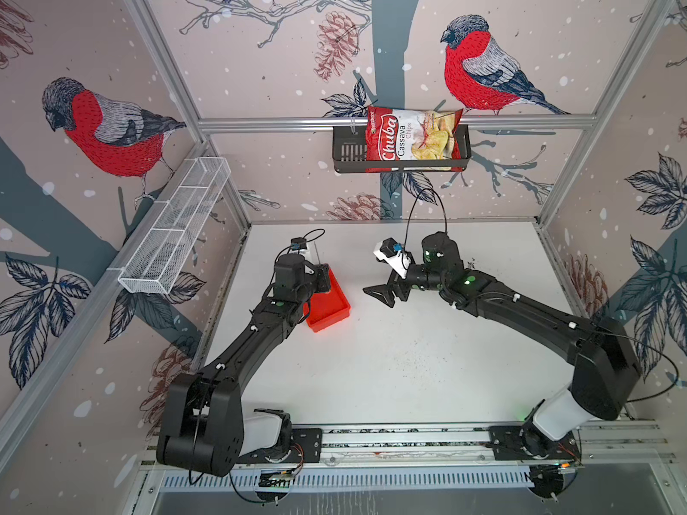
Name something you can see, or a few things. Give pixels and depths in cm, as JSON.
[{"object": "white wire mesh basket", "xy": [181, 218], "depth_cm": 81.5}]
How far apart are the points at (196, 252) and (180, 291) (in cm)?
13.2
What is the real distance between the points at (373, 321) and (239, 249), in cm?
62.5
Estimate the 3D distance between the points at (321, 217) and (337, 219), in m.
0.064
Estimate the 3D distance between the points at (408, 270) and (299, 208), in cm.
68.8
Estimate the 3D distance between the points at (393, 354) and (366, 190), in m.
0.599
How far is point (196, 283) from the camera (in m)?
0.968
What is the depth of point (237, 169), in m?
1.078
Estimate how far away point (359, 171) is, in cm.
94.2
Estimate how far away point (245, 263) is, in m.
1.125
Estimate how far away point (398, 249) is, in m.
0.655
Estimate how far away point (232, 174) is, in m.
1.108
